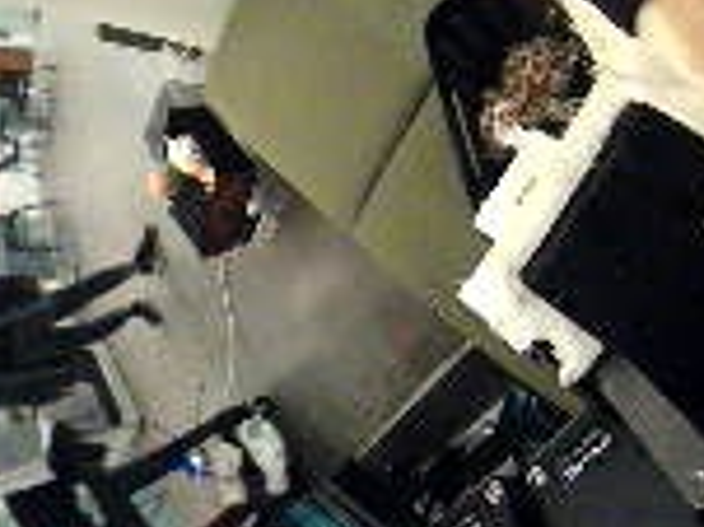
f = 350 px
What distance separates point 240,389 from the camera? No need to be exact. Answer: 6 ft
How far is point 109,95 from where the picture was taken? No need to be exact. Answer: 8 ft
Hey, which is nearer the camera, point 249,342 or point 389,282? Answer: point 389,282
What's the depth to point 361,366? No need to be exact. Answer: 4 ft
